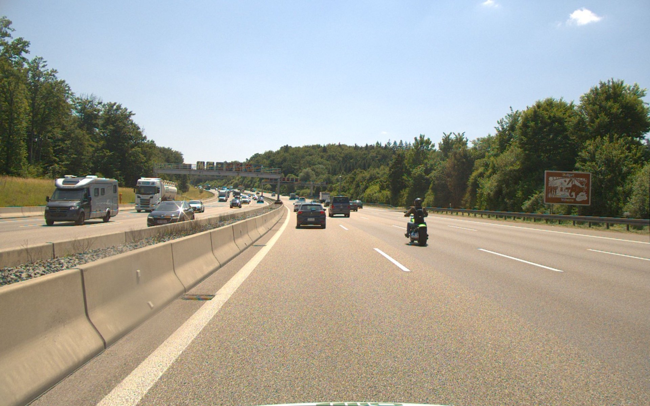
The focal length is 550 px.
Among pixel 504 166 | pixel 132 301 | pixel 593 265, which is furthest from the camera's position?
pixel 504 166

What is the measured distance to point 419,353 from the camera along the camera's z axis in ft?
18.1

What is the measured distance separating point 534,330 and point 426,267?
6.18 m

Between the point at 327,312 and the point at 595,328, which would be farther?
the point at 327,312

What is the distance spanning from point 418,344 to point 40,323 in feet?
12.0

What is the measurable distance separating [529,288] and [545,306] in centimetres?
153

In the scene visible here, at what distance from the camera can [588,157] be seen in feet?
145

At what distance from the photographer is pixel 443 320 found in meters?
7.07

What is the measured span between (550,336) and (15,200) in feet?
190

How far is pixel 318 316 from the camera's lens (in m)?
7.26

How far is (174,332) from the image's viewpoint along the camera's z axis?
6.33m

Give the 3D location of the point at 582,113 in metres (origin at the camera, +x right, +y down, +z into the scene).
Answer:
(28.65, -9.31, 62.09)

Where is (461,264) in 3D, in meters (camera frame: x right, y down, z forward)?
(3.22, 1.53, 13.45)

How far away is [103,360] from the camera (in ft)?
17.0

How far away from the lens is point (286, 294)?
29.0ft

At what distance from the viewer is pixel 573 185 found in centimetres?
4133

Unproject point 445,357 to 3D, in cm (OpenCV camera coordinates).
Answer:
(114, 149, 542)

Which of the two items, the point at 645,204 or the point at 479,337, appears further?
the point at 645,204

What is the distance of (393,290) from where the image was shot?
9439 millimetres

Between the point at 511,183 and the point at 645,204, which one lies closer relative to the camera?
the point at 645,204

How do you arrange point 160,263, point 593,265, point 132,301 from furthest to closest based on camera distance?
1. point 593,265
2. point 160,263
3. point 132,301

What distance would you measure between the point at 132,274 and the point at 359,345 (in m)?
3.12

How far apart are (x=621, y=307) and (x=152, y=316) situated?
260 inches
